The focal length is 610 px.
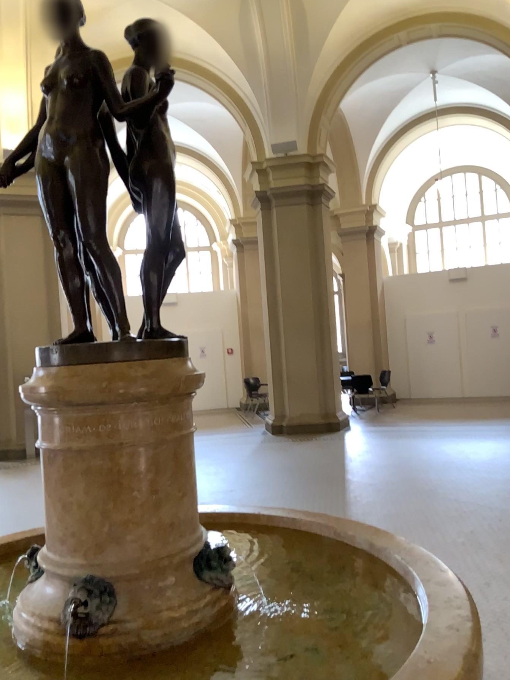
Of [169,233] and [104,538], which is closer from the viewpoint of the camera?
[104,538]

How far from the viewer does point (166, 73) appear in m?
1.71

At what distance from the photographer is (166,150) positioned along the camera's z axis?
1776 millimetres

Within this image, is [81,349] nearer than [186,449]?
Yes

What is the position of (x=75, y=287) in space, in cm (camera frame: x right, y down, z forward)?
(-51, -15, 172)

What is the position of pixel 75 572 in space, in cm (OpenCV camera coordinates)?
(-48, 62, 162)

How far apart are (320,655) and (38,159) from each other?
61.8 inches

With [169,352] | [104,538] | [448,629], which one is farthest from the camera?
[169,352]

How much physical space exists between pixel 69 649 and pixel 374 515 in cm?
342

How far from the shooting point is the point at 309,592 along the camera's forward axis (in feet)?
6.58

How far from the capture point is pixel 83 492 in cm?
161

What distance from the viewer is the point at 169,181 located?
180 centimetres

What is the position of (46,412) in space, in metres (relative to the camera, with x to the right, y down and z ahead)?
(-0.57, 0.20, 1.65)

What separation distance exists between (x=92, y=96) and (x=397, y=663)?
169 cm

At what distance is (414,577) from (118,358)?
3.55 ft

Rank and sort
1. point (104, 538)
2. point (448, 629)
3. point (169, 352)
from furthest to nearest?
point (169, 352), point (104, 538), point (448, 629)

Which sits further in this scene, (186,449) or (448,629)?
(186,449)

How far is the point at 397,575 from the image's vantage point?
77.0 inches

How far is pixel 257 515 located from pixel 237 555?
0.66 metres

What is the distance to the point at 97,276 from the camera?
1.72 m

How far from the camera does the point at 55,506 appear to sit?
5.41 feet

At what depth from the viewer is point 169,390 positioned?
1.69 metres

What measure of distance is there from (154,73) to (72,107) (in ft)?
0.84
